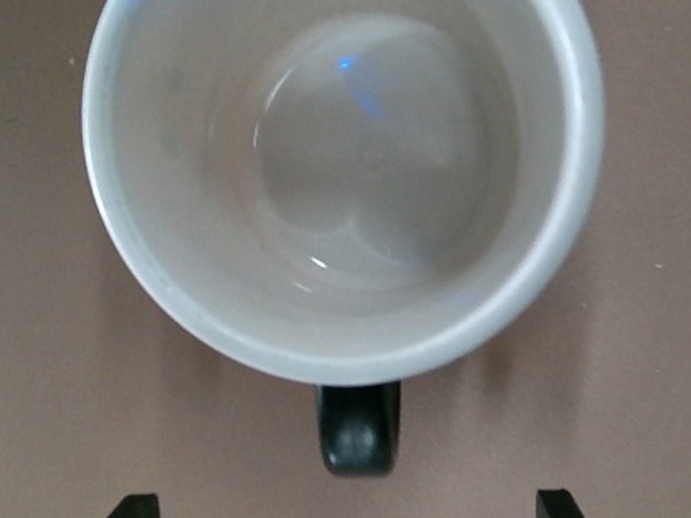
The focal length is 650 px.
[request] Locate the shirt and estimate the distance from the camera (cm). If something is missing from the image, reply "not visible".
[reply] not visible
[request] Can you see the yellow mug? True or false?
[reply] False.
